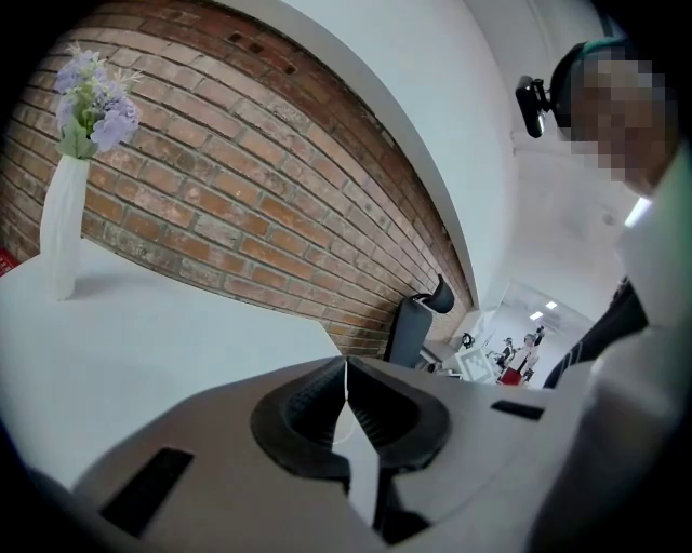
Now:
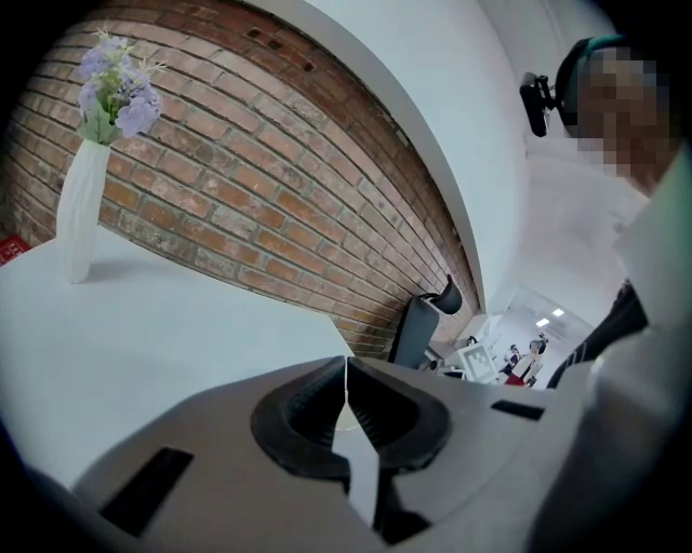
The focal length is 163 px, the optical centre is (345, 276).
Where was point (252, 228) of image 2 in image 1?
[236, 236]
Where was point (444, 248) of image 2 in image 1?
[434, 248]
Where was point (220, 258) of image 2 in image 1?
[204, 268]
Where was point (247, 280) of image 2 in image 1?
[233, 289]
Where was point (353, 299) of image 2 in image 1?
[343, 303]
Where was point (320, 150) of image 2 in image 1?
[303, 154]
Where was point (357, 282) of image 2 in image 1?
[347, 286]
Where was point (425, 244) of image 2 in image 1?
[415, 245]
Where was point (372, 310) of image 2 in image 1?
[364, 313]
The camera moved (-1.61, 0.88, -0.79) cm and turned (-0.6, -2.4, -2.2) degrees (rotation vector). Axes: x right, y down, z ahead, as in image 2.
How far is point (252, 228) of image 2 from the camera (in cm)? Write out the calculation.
Match in image 1: (236, 236)
Lens distortion: too large to triangulate
Estimated depth ≈ 38.7 cm
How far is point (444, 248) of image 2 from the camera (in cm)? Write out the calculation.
Match in image 1: (434, 248)
Lens distortion: too large to triangulate
Estimated depth ≈ 87.3 cm
